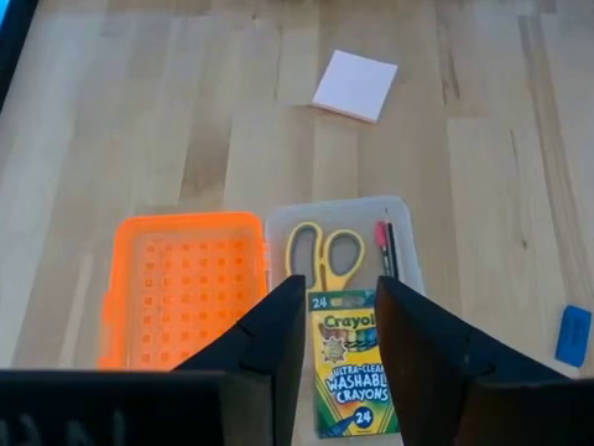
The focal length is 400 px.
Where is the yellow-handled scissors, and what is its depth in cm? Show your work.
Pixel: (333, 284)
Opposite edges: (317, 290), (328, 236)
Size in pixels = √((328 − 317)² + (290 − 236)²) = 55 px
Physical size ≈ 5.2 cm
Distance = focal length × physical size / size in pixels = 400 × 5.2 / 55 = 37.8 cm
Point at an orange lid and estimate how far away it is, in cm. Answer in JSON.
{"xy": [187, 285], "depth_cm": 37.8}
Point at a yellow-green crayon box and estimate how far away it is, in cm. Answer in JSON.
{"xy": [355, 413], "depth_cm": 30.8}
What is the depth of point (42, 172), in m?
0.445
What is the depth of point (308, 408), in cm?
33.9
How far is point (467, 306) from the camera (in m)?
0.365
